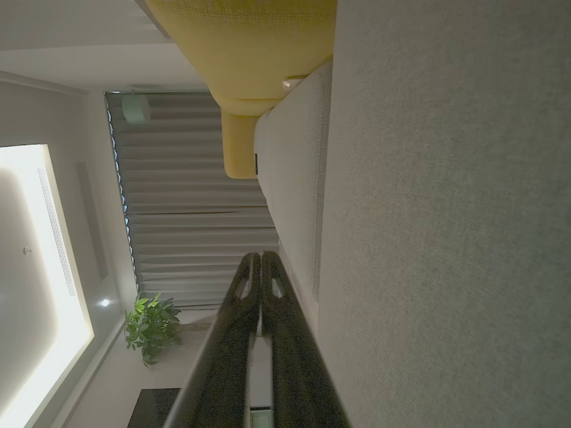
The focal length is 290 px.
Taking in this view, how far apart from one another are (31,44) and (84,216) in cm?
232.8

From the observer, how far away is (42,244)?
2.603 m

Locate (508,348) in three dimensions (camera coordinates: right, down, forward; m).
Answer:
(0.102, 0.062, 0.136)

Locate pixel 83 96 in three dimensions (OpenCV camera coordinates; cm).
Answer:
(-242.3, -142.8, 338.2)

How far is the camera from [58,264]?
2825mm

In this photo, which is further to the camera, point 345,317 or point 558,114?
point 345,317

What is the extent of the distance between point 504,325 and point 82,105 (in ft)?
14.336

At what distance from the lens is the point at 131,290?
4080mm

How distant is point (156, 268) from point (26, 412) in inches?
85.35

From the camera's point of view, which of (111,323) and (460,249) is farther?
(111,323)

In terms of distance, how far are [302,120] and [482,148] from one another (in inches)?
23.28

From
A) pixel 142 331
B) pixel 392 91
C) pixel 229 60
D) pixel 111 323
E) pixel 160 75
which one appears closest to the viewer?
pixel 392 91

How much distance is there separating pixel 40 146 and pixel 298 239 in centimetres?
311.7

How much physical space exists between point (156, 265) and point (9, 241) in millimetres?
1976

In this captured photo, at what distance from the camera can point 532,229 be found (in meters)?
0.128

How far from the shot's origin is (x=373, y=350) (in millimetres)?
251

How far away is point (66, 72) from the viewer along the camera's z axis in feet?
7.367

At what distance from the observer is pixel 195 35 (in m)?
0.555

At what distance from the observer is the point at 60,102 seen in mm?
2997

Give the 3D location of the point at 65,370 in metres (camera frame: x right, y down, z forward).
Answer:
(-2.279, 1.624, 2.676)

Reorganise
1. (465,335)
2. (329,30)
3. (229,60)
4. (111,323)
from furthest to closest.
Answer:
(111,323)
(229,60)
(329,30)
(465,335)

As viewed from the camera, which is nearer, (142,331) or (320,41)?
(320,41)

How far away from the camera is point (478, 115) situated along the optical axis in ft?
0.508
